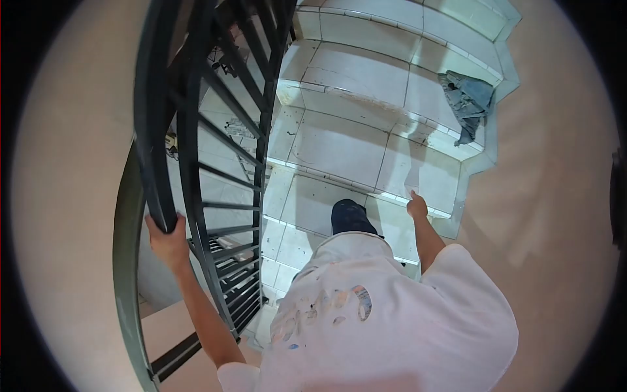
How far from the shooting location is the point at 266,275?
1376mm

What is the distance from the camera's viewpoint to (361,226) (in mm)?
631

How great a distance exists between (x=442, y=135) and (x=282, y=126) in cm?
69.3

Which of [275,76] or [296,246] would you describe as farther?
[296,246]

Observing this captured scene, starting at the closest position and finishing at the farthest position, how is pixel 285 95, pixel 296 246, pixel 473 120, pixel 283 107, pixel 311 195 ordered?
1. pixel 473 120
2. pixel 285 95
3. pixel 283 107
4. pixel 311 195
5. pixel 296 246

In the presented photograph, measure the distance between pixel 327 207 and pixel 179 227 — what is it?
767 millimetres

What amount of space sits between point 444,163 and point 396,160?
247 millimetres

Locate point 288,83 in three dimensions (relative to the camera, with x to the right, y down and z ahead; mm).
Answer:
(-119, -454, 694)

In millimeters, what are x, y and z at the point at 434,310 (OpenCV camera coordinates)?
(135, 130, 180)

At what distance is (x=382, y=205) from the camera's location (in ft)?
3.269

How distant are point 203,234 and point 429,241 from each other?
58.5cm

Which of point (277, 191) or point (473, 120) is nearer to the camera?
point (473, 120)

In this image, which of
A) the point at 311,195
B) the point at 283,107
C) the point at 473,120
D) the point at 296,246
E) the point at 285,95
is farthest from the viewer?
the point at 296,246

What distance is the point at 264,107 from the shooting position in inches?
24.94

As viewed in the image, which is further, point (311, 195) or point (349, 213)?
point (311, 195)

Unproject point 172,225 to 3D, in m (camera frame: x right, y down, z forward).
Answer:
(-0.302, 0.055, 0.331)

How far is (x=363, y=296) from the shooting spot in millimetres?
252

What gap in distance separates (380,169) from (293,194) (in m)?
0.463

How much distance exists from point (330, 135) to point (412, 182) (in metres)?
0.413

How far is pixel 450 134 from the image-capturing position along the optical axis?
634 millimetres

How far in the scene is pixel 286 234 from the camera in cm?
121.4

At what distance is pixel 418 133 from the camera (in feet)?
2.416

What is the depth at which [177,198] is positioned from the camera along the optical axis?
1.230 feet
